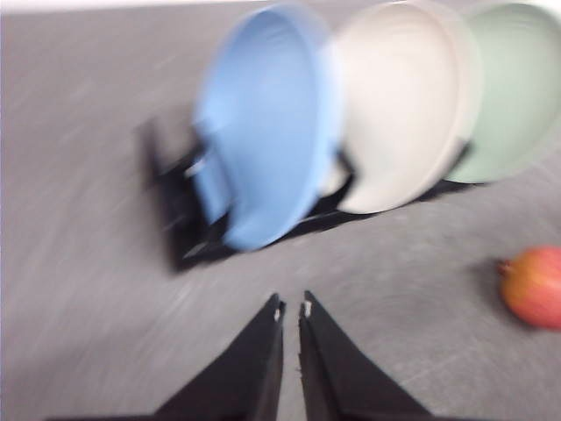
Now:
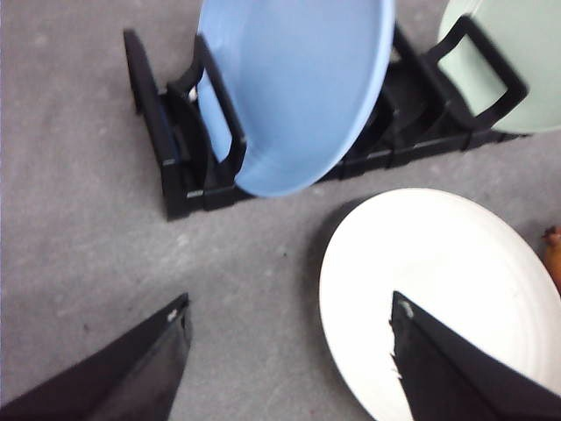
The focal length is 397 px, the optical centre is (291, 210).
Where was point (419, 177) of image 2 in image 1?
[387, 226]
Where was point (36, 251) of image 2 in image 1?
[59, 312]
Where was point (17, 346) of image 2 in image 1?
[43, 393]
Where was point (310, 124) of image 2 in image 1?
[281, 189]
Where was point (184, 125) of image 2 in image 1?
[181, 198]
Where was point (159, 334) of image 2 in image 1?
on the gripper
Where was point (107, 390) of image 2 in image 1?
on the gripper
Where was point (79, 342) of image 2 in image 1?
[95, 387]
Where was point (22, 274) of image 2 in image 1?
[48, 332]
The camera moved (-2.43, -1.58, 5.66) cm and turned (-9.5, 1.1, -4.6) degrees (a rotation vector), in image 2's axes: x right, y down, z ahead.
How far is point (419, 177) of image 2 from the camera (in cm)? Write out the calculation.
In image 1: (387, 226)
Lens distortion: small
With the camera's turn undone = (387, 226) rotated by (9.5, -1.1, 4.6) degrees = (381, 167)
Shift in x = 381 - 419 = -38 px
Pixels from centre = 381 - 291 = 90 px
Depth = (focal length * move right - pixels from centre * move ahead) / shift = (397 * (-2.43) - 90 * 5.66) / (-38) = (-964.71 - 509.4) / (-38) = -1474.11 / (-38) = 38.8 cm
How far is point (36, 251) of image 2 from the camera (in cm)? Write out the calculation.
In image 1: (59, 312)
Lens distortion: small
With the camera's turn undone = (59, 312) rotated by (9.5, -1.1, 4.6) degrees = (50, 226)
Shift in y = 226 - 251 = -25 px
Pixels from centre = 226 - 210 = 16 px
Depth = (focal length * move down - pixels from centre * move ahead) / shift = (397 * (-1.58) - 16 * 5.66) / (-25) = (-627.26 - 90.56) / (-25) = -717.82 / (-25) = 28.7 cm
